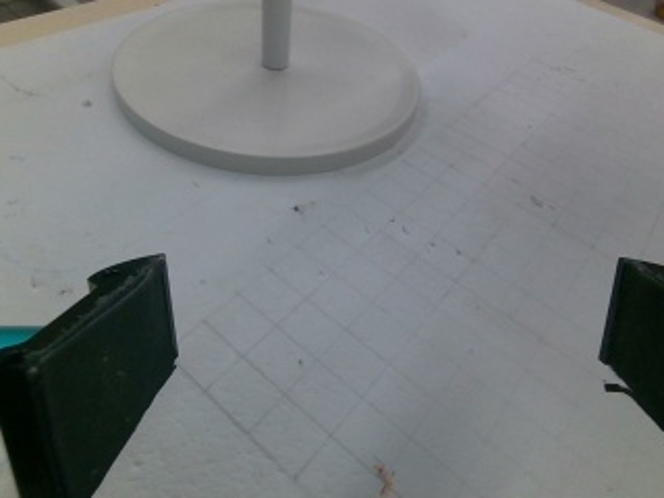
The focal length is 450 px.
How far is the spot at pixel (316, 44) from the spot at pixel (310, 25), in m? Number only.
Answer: 0.037
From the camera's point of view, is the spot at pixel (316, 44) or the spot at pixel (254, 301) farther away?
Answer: spot at pixel (316, 44)
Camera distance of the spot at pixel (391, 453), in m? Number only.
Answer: 0.166
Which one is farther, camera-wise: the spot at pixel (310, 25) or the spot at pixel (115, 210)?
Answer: spot at pixel (310, 25)
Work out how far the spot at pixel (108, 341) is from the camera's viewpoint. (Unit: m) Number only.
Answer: 0.072
